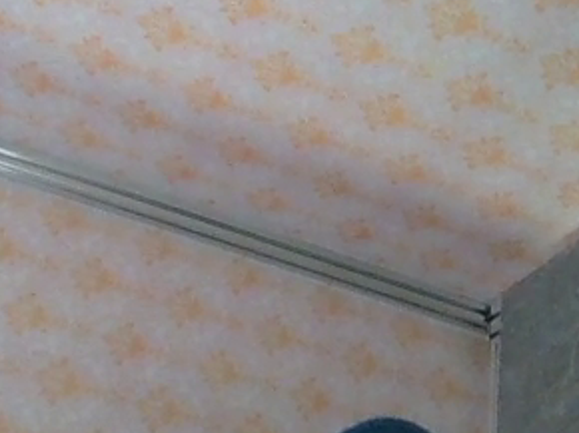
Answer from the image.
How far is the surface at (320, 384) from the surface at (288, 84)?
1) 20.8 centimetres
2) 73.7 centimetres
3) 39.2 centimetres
3
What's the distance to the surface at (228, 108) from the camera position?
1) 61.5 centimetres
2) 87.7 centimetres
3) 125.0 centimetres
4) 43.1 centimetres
2
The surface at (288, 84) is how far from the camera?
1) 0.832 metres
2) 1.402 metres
1
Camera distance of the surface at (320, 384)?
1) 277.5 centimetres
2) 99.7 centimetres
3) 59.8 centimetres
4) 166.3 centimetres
2
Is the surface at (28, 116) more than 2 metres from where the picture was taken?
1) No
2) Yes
1
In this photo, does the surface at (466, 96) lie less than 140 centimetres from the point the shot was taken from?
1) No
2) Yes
2
